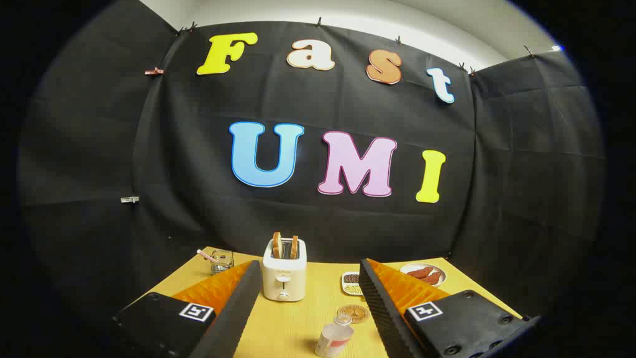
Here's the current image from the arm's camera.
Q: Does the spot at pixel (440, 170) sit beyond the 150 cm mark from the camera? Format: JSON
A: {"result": false}
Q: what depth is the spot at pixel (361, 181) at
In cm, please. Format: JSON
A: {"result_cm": 87.9}
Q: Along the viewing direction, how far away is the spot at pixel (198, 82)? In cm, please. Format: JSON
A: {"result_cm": 74.6}
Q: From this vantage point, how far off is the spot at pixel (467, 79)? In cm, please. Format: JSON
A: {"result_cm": 97.1}
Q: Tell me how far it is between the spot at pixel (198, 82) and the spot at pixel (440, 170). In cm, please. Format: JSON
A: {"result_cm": 133.1}
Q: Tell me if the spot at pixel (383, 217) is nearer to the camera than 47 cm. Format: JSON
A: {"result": false}
